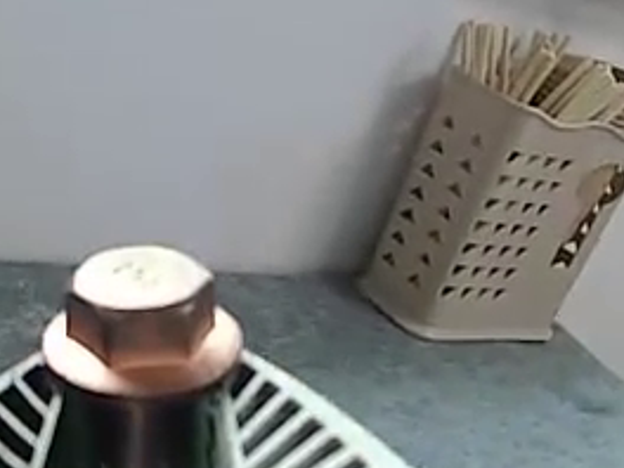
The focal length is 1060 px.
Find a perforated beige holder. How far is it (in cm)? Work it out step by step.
Position in the image: (507, 199)
Opposite edges: (455, 337), (545, 113)
Size in pixels = √((545 - 455)² + (337 - 113)²) = 241 px
Actual size ≈ 15.8 cm
Distance = focal length · actual size / size in pixels = 1060 · 15.8 / 241 = 69.5 cm
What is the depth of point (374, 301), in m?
0.70
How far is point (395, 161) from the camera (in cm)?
69.0
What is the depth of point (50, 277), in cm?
57.2
